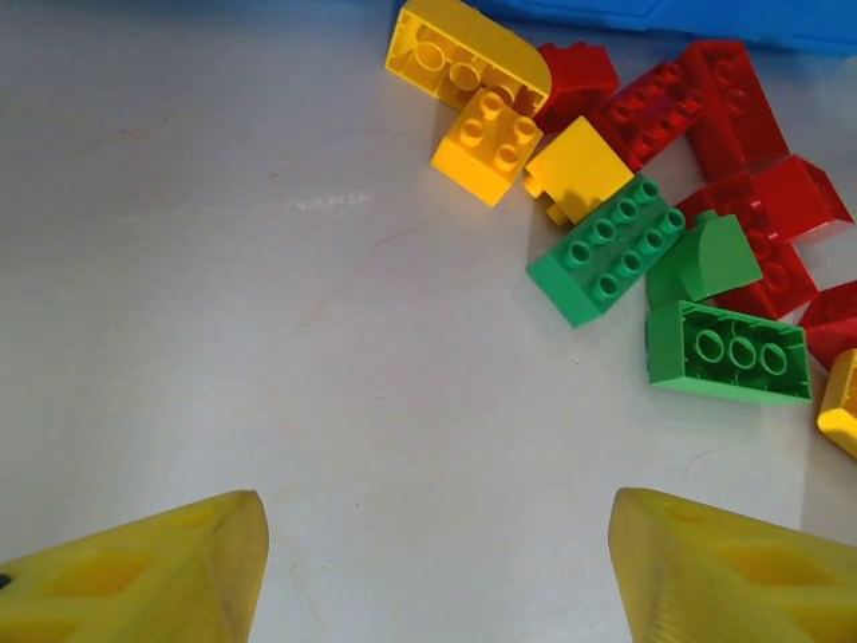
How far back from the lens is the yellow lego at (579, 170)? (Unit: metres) Approx. 0.205 metres
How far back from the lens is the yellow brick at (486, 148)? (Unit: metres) Approx. 0.200 metres
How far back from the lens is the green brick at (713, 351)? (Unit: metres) Approx. 0.206 metres
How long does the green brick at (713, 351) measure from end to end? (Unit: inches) Approx. 2.6 inches
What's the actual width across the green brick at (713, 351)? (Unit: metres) Approx. 0.035 metres
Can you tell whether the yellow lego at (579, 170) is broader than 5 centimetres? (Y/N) N
